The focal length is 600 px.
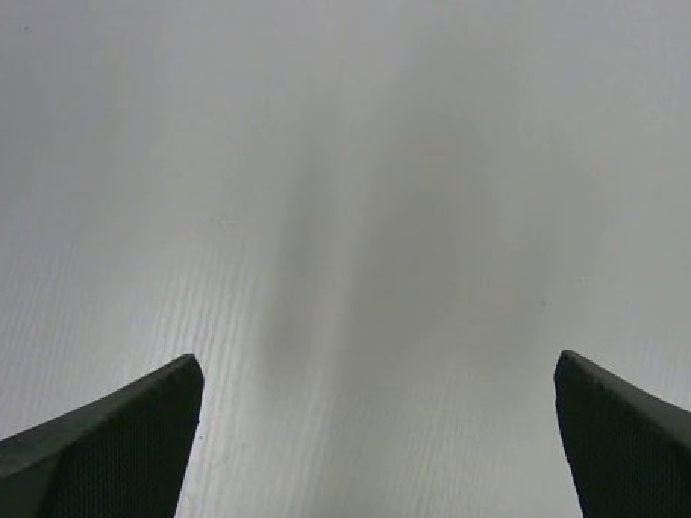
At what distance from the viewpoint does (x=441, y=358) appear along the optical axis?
324mm

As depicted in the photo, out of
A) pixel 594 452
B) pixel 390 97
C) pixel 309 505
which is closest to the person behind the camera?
pixel 594 452

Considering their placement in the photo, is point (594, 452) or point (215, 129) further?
point (215, 129)

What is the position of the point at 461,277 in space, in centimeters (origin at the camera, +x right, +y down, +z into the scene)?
(6.5, 1.1, 32.8)

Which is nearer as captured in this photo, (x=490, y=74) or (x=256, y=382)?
(x=256, y=382)

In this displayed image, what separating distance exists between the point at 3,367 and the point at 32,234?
0.069 metres

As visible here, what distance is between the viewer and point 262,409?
0.313 m

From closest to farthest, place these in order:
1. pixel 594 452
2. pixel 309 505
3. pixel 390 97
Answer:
pixel 594 452 → pixel 309 505 → pixel 390 97

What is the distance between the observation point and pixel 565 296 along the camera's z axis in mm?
333

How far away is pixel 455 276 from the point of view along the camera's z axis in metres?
0.328

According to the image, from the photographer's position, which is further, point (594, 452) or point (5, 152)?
point (5, 152)

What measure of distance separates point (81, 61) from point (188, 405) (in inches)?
9.71

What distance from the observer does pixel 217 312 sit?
31.5 cm

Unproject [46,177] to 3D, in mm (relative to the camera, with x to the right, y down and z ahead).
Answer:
(-153, -41, 313)

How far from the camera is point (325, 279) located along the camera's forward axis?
0.322 m

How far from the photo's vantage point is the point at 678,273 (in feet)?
1.118

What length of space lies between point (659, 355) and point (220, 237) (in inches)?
10.25

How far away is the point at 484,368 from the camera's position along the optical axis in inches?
12.82

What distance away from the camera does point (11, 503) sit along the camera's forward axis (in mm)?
74

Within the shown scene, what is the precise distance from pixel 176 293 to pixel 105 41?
13.6 centimetres

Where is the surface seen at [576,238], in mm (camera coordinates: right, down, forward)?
(133, -12, 336)

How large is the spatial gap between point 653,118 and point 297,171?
0.700 feet

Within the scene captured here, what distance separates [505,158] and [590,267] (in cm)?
8.0
